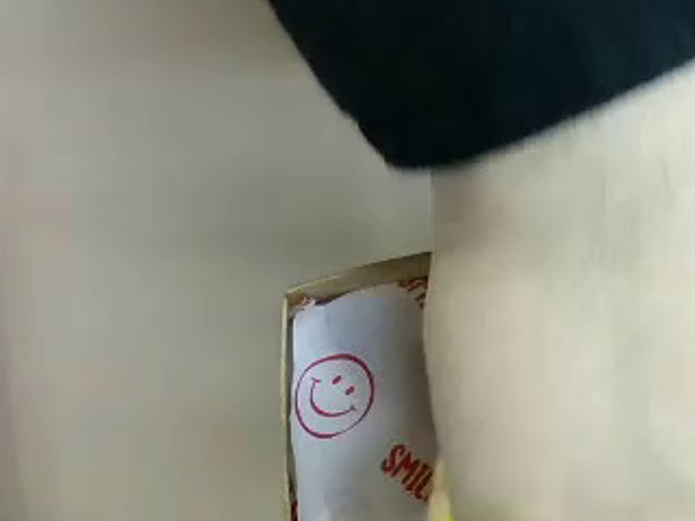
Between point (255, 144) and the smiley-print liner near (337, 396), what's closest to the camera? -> Pretty sure it's the smiley-print liner near (337, 396).
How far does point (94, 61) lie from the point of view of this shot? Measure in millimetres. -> Depth: 355 millimetres.
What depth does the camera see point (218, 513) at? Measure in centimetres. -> It's roughly 34.5 centimetres from the lens.
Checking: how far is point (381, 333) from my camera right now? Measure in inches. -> 6.2 inches or so.
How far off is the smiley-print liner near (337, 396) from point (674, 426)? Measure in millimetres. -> Roughly 67 millimetres in a straight line.
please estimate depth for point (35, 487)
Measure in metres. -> I'd estimate 0.339 metres.
